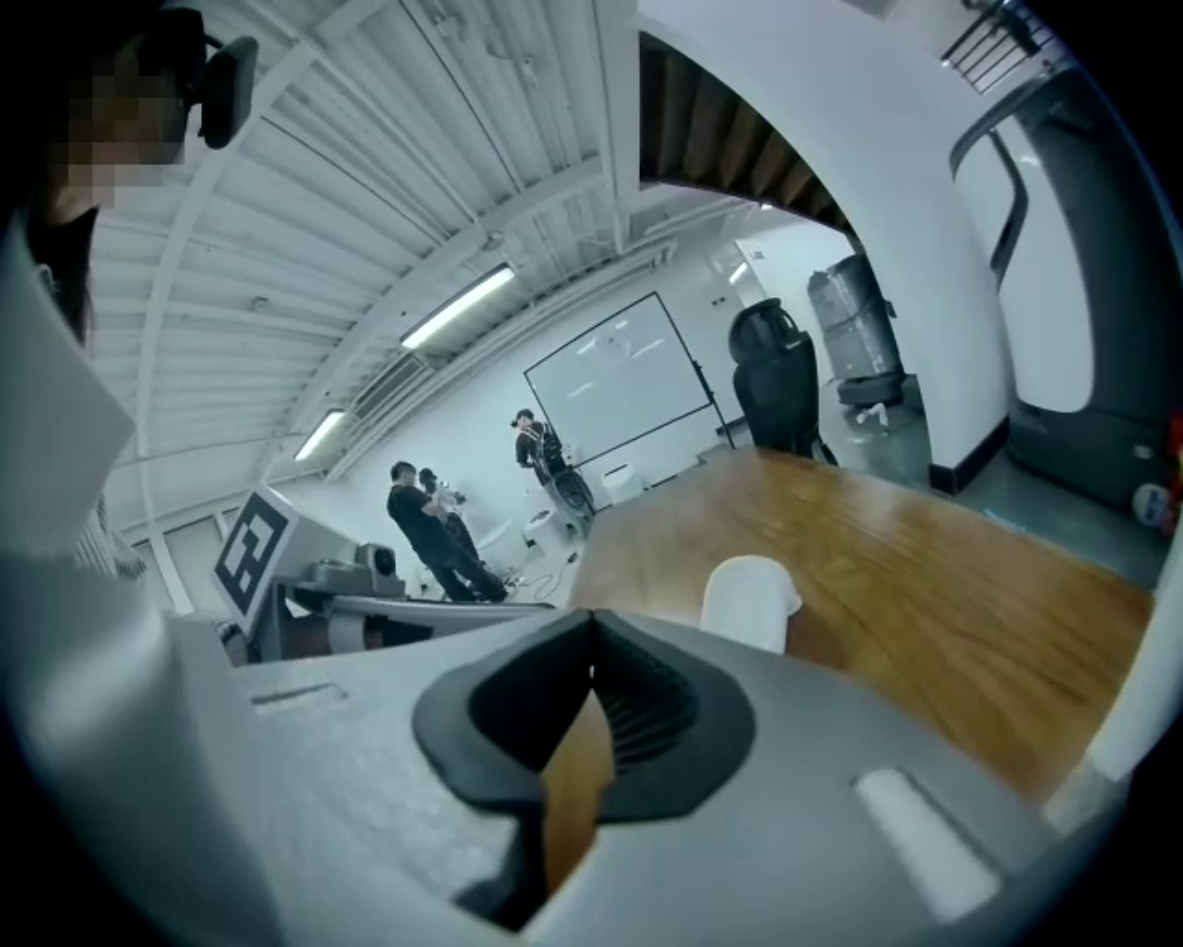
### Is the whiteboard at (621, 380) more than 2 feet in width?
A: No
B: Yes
B

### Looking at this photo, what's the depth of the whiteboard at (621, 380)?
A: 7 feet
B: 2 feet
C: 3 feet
A

